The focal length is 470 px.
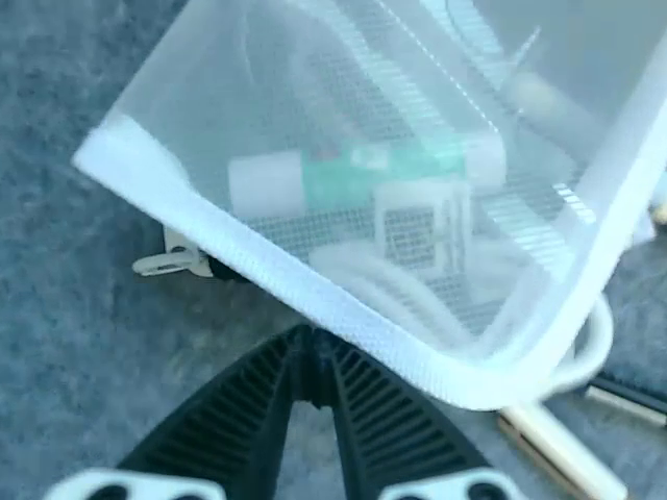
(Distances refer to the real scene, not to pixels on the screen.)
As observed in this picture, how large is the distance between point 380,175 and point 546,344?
0.070m

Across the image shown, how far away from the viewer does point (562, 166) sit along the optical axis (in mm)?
157

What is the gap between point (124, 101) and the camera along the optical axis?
150 millimetres

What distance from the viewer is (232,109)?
151mm

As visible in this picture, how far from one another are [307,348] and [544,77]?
117 mm

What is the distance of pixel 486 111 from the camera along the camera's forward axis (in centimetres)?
15.5

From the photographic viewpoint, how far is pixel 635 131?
15.2 centimetres

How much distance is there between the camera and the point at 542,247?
0.146 meters

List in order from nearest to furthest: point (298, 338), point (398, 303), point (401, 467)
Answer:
point (401, 467)
point (298, 338)
point (398, 303)

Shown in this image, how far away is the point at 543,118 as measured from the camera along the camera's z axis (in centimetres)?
15.6

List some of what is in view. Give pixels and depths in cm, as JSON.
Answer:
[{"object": "green label", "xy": [366, 172], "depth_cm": 15.1}]

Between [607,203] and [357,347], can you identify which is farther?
[607,203]

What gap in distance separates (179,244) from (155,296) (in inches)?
0.73

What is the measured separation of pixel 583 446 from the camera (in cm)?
16.0

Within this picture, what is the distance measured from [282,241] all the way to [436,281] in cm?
5.1

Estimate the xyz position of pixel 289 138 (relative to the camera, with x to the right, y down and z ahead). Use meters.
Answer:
(-0.018, -0.036, 0.151)

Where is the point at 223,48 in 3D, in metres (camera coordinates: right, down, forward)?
(-0.039, -0.065, 0.151)
